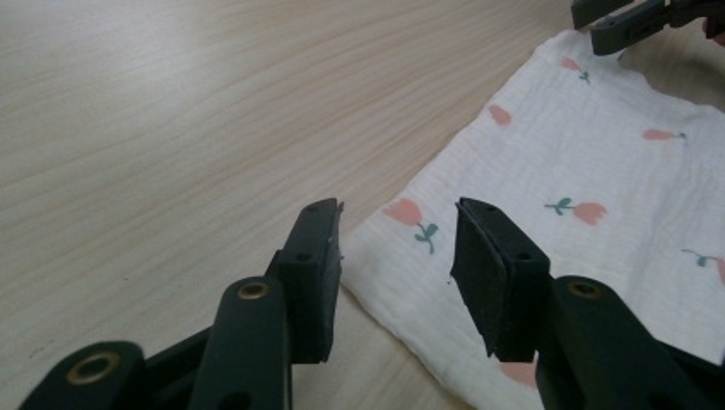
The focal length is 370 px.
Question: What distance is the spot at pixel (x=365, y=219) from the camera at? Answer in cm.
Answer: ~16.0 cm

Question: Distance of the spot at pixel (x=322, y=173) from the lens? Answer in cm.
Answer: ~16.7 cm

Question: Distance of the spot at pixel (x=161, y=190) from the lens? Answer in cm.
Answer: ~14.6 cm

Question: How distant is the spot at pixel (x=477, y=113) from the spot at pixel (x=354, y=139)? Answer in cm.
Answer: ~8.0 cm

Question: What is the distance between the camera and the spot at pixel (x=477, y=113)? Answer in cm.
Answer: ~21.3 cm

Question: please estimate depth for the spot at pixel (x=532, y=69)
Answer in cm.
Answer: ~25.1 cm

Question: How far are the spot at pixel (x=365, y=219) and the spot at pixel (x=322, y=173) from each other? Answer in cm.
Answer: ~2.9 cm

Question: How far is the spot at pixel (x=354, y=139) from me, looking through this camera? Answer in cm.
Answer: ~18.2 cm

